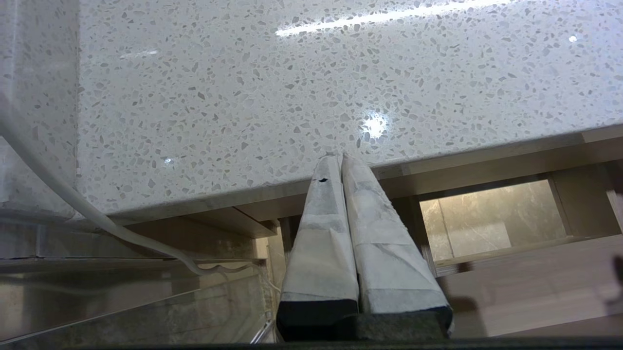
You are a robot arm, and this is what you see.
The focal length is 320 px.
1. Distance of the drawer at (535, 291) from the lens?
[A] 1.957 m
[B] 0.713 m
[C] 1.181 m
[B] 0.713 m
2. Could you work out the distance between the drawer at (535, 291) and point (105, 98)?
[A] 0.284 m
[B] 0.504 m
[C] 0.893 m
[C] 0.893 m
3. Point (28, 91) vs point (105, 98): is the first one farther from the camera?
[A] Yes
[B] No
[B] No
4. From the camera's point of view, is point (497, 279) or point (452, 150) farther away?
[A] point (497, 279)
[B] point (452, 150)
[A] point (497, 279)
